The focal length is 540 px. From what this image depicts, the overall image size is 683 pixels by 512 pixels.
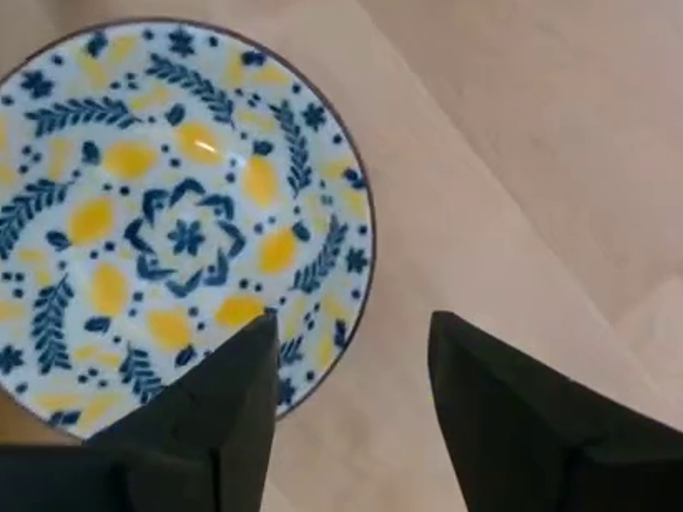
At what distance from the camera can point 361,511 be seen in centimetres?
20.7

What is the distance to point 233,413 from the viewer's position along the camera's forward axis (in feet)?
0.212

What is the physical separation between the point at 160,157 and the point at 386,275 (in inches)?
3.68

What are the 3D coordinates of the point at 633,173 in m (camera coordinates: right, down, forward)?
(0.111, -0.032, 0.211)

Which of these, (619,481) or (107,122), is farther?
(107,122)

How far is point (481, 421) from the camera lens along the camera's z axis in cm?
8.3

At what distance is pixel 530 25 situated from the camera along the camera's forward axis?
0.674 feet

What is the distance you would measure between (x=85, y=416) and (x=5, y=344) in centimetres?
3.1

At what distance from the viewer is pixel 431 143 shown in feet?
0.670

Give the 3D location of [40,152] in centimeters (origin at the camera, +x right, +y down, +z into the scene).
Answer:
(-9.4, -3.3, 15.8)

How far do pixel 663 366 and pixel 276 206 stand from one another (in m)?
0.161

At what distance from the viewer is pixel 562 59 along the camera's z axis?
207 millimetres

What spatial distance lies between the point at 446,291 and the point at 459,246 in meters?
0.018

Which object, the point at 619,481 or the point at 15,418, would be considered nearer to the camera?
the point at 619,481

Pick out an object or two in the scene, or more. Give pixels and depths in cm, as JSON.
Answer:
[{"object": "floral bowl", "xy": [158, 225], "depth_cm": 18.7}]

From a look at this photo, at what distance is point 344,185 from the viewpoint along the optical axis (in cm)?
15.3

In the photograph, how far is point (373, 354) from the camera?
205mm

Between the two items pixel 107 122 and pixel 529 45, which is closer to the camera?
pixel 107 122
